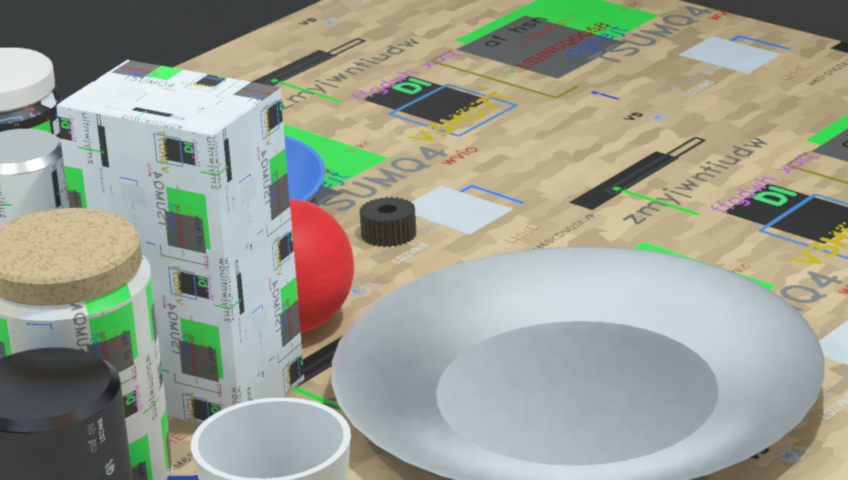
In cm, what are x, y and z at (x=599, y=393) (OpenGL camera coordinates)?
(9.4, -8.2, -128.8)

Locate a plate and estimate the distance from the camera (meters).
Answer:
(578, 367), 1.314 meters

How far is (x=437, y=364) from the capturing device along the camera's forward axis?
1321 millimetres

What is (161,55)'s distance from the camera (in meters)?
3.85

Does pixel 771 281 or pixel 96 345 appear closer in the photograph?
pixel 96 345

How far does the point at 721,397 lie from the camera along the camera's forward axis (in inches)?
50.29

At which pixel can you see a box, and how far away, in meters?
(197, 223), 1.225 meters

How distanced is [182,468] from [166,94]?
0.638ft

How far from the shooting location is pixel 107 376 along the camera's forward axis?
44.01 inches

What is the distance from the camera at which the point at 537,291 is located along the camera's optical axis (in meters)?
1.38

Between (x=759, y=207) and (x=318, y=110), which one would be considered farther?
(x=318, y=110)

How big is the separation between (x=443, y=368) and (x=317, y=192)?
25.0cm

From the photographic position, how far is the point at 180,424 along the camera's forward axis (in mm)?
1288

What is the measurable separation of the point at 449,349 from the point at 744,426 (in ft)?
0.60

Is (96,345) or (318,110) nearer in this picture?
(96,345)

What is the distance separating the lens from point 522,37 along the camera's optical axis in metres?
1.75

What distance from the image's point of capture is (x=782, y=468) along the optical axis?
1.22 meters

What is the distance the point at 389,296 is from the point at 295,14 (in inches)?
19.76

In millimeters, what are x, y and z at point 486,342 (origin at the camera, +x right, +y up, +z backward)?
(35, -57, -1343)
